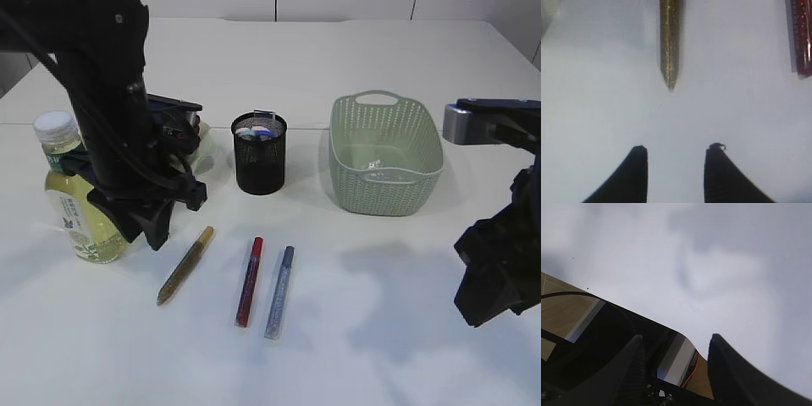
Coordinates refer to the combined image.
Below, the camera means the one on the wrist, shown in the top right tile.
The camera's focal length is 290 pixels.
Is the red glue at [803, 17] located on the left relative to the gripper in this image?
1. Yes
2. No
2
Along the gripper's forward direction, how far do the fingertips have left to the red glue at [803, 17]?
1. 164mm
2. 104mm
2
